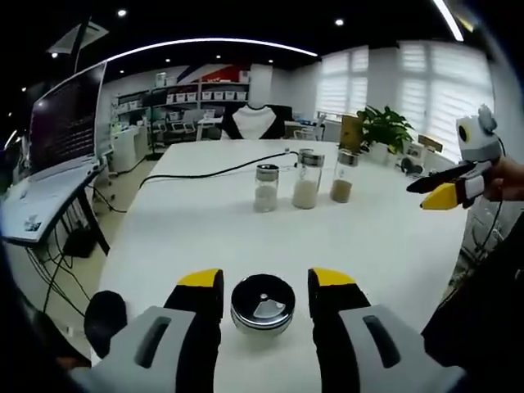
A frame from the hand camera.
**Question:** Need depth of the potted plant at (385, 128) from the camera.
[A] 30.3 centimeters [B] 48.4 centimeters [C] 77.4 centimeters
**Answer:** C

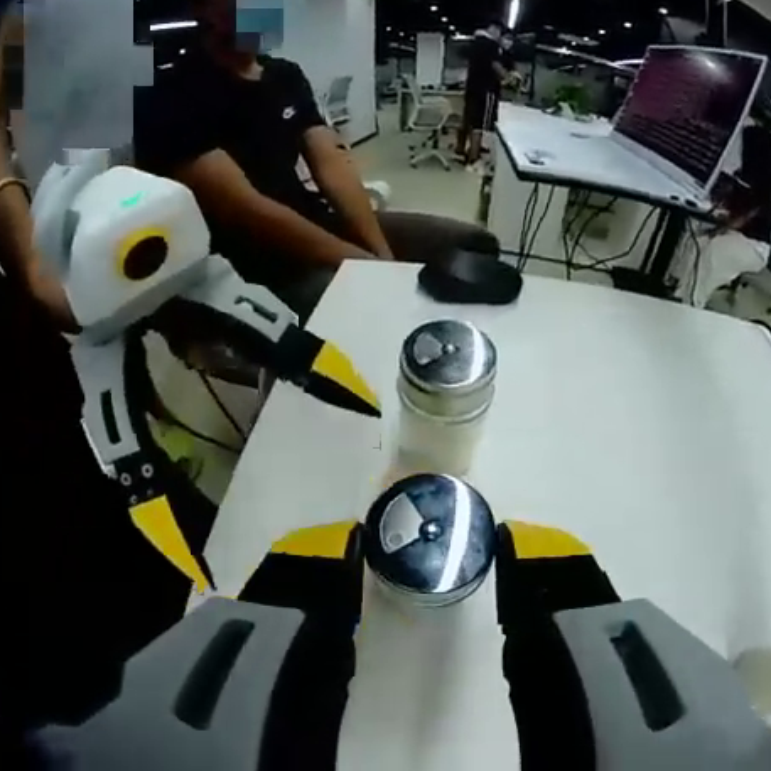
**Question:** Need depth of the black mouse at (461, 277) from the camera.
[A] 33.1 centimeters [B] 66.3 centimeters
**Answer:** A

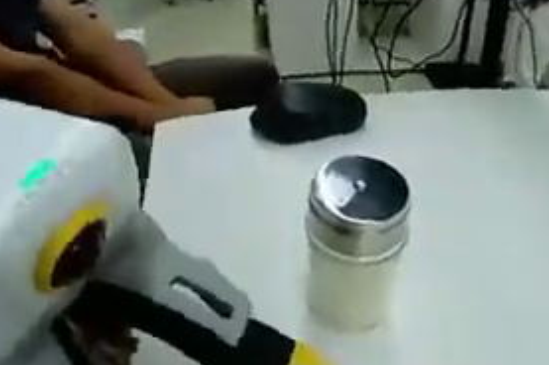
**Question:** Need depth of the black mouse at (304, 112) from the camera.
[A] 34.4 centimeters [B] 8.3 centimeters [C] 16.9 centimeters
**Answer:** A

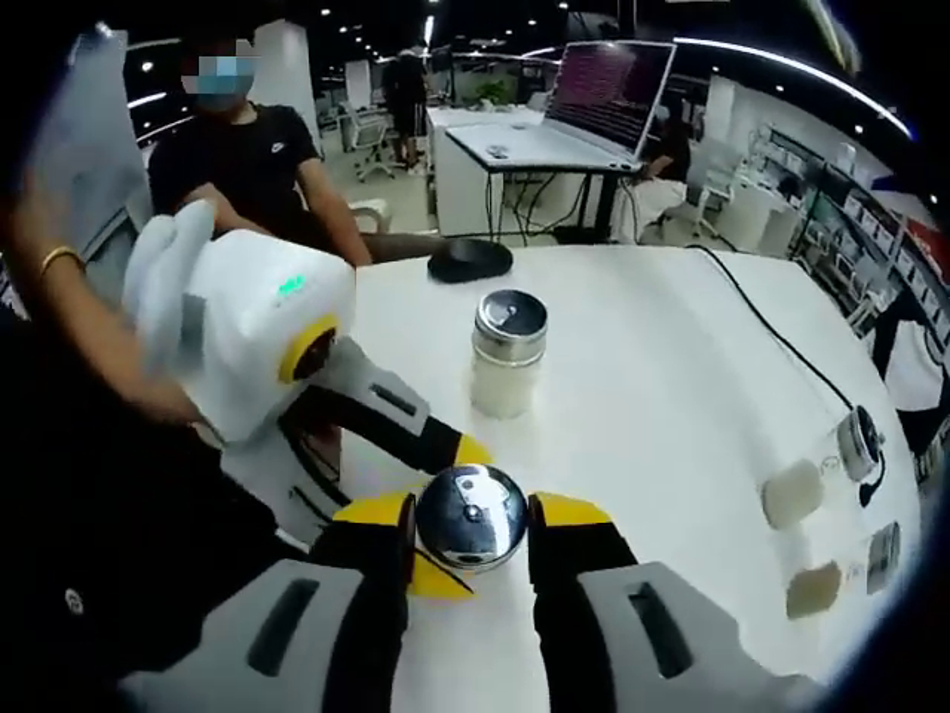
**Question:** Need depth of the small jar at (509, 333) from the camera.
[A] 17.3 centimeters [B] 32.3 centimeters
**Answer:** A

